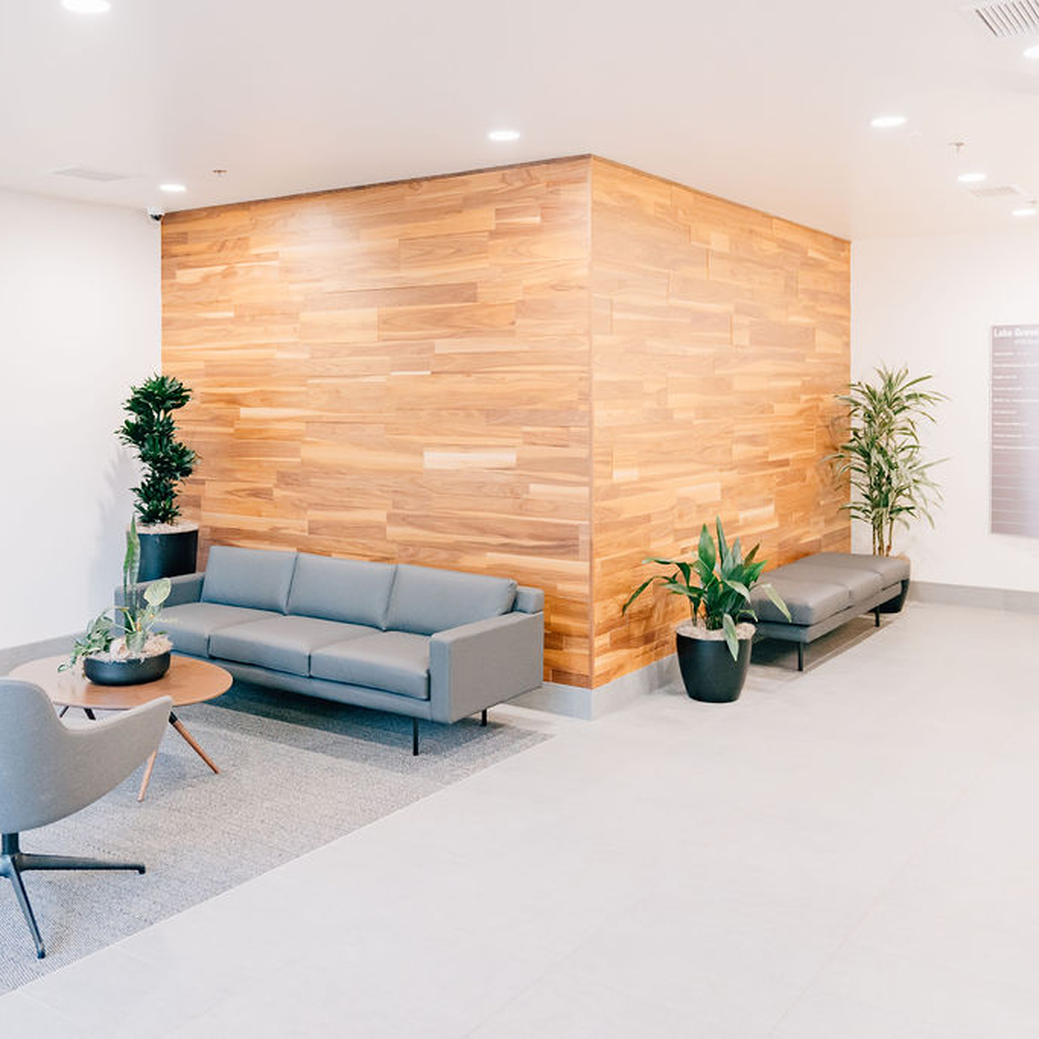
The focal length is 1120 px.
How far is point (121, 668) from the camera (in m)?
4.79
